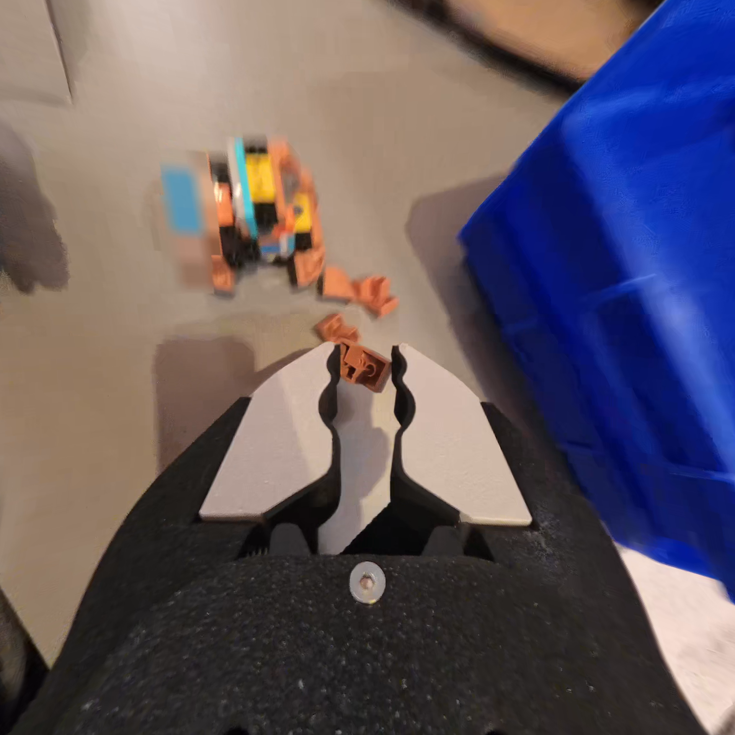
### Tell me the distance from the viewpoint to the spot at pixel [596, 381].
14.1 centimetres

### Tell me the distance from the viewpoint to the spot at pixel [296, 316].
17.9 centimetres

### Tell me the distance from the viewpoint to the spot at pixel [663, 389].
11.5 centimetres

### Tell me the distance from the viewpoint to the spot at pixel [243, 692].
3.9 centimetres

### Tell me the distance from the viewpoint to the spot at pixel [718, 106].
16.7 centimetres

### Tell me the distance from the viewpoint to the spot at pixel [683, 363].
10.7 centimetres

